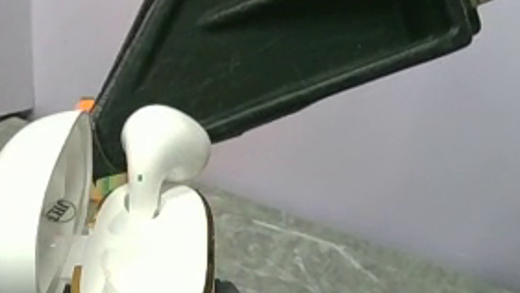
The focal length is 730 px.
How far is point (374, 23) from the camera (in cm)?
15.8
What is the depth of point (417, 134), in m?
0.729
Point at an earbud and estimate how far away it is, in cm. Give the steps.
Position in the image: (169, 147)
Edges: (124, 128), (177, 181)
Size in pixels = √((177 - 124)² + (181 - 128)²) = 75 px
Real size ≈ 1.4 cm
Distance from the camera = focal length · real size / size in pixels = 730 · 1.4 / 75 = 13.6 cm
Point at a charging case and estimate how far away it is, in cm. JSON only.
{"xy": [139, 277], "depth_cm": 11.8}
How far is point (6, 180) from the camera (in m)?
0.113
